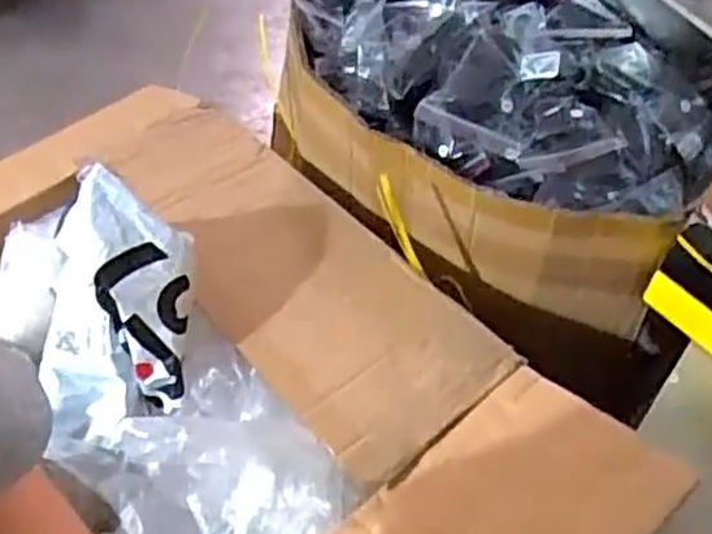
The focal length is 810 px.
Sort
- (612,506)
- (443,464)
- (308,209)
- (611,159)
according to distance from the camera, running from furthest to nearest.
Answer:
(308,209), (611,159), (443,464), (612,506)

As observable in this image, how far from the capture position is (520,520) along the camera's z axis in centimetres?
54.7

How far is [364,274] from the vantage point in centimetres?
72.5

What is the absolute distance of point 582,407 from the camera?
1.947 ft

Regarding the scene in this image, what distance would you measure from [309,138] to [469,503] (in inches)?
16.67

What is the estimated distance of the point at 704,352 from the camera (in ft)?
2.12

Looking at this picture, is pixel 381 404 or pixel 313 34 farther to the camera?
pixel 313 34

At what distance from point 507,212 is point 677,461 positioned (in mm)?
243

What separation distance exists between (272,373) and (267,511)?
10.3 cm

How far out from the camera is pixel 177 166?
85.0 cm

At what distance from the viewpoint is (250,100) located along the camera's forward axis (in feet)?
6.85

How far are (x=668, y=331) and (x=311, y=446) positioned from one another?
342mm

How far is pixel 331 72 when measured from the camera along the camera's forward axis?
774 millimetres

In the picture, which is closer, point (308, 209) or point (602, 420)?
point (602, 420)

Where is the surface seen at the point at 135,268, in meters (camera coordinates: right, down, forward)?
(-0.176, 0.000, 0.654)

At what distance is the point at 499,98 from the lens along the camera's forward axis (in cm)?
69.4

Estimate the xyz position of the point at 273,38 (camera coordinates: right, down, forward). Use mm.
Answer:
(-231, -638, 2236)

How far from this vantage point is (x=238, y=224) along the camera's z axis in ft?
2.53

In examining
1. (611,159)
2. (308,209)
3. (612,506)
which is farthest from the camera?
(308,209)

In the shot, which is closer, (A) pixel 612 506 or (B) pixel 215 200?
(A) pixel 612 506

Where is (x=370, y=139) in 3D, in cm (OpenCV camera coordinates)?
(1.4, -11.8, 74.5)

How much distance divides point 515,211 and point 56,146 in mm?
509

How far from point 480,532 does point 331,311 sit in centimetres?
22.6
